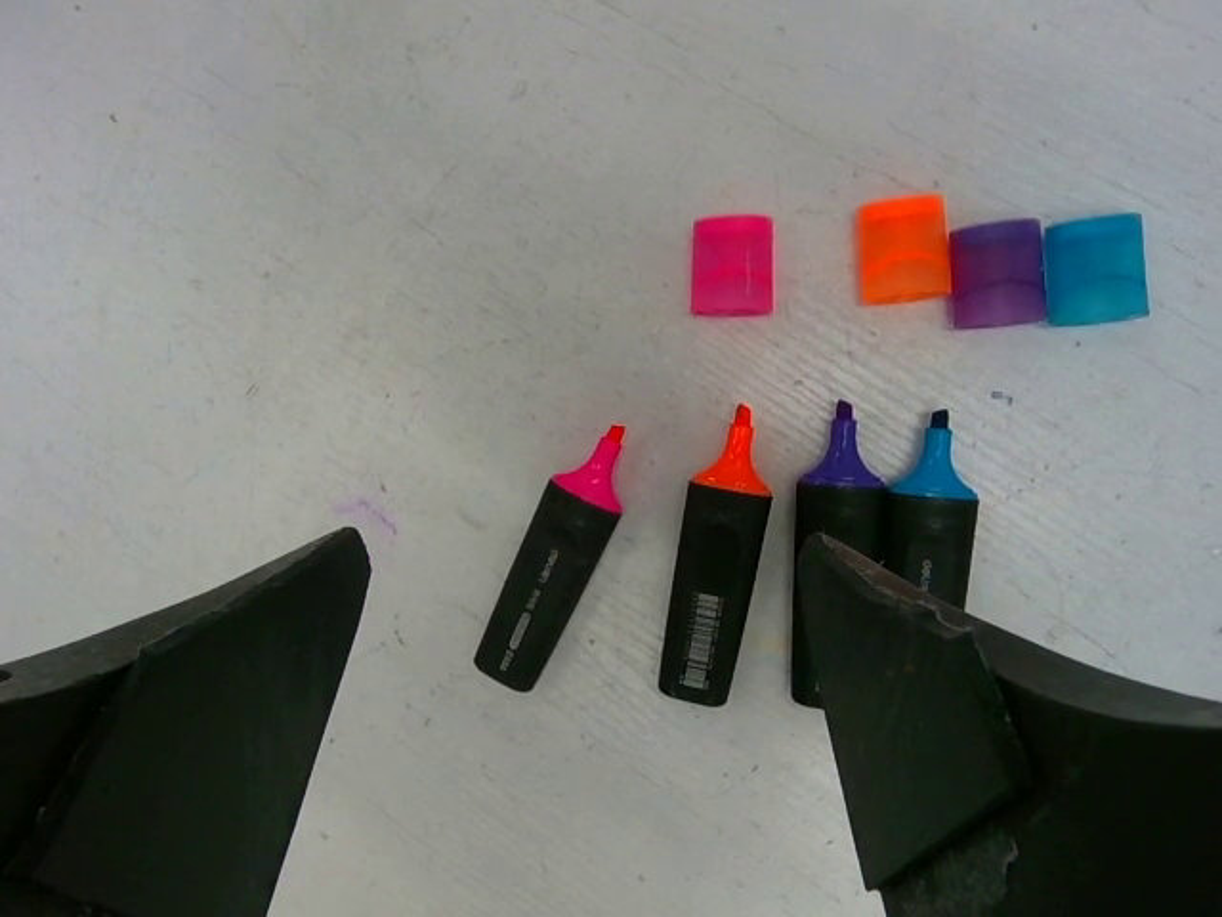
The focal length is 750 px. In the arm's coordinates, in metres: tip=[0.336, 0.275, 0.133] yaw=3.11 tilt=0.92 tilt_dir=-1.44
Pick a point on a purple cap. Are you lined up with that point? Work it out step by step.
Purple cap: pixel (995, 256)
Going straight down, the gripper lands at: (660, 523)
Offset right in the picture ≈ 0.103 m
Offset up in the picture ≈ 0.083 m
Picture right, in the arm's axes = (cos(yaw), sin(yaw)) = (cos(3.11), sin(3.11)) = (-1.000, 0.032)
Picture up, in the arm's axes = (-sin(yaw), cos(yaw)) = (-0.032, -1.000)
Move = offset right × picture right + offset up × picture up = 0.103 × (-1.000, 0.032) + 0.083 × (-0.032, -1.000) = (-0.106, -0.080) m
Goal = tip + move = (0.336, 0.275) + (-0.106, -0.080) = (0.230, 0.195) m
Length of the move = √((-0.106)² + (-0.080)²) = 0.133 m
Lined up (within 0.02 m)? 0.133 ≥ 0.02, so no
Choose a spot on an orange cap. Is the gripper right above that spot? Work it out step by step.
Orange cap: pixel (902, 230)
Going straight down, the gripper lands at: (660, 523)
Offset right in the picture ≈ 0.076 m
Offset up in the picture ≈ 0.093 m
Picture right, in the arm's axes = (cos(yaw), sin(yaw)) = (cos(3.11), sin(3.11)) = (-1.000, 0.032)
Picture up, in the arm's axes = (-sin(yaw), cos(yaw)) = (-0.032, -1.000)
Move = offset right × picture right + offset up × picture up = 0.076 × (-1.000, 0.032) + 0.093 × (-0.032, -1.000) = (-0.079, -0.091) m
Goal = tip + move = (0.336, 0.275) + (-0.079, -0.091) = (0.257, 0.184) m
Length of the move = √((-0.079)² + (-0.091)²) = 0.121 m
Lined up (within 0.02 m)? 0.121 ≥ 0.02, so no
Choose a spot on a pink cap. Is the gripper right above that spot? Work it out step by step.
Pink cap: pixel (732, 247)
Going straight down, the gripper lands at: (660, 523)
Offset right in the picture ≈ 0.025 m
Offset up in the picture ≈ 0.090 m
Picture right, in the arm's axes = (cos(yaw), sin(yaw)) = (cos(3.11), sin(3.11)) = (-1.000, 0.032)
Picture up, in the arm's axes = (-sin(yaw), cos(yaw)) = (-0.032, -1.000)
Move = offset right × picture right + offset up × picture up = 0.025 × (-1.000, 0.032) + 0.090 × (-0.032, -1.000) = (-0.028, -0.089) m
Goal = tip + move = (0.336, 0.275) + (-0.028, -0.089) = (0.308, 0.186) m
Length of the move = √((-0.028)² + (-0.089)²) = 0.093 m
Lined up (within 0.02 m)? 0.093 ≥ 0.02, so no
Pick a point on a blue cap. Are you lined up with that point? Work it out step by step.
Blue cap: pixel (1093, 256)
Going straight down, the gripper lands at: (660, 523)
Offset right in the picture ≈ 0.130 m
Offset up in the picture ≈ 0.083 m
Picture right, in the arm's axes = (cos(yaw), sin(yaw)) = (cos(3.11), sin(3.11)) = (-1.000, 0.032)
Picture up, in the arm's axes = (-sin(yaw), cos(yaw)) = (-0.032, -1.000)
Move = offset right × picture right + offset up × picture up = 0.130 × (-1.000, 0.032) + 0.083 × (-0.032, -1.000) = (-0.133, -0.079) m
Goal = tip + move = (0.336, 0.275) + (-0.133, -0.079) = (0.203, 0.196) m
Length of the move = √((-0.133)² + (-0.079)²) = 0.155 m
Lined up (within 0.02 m)? 0.155 ≥ 0.02, so no
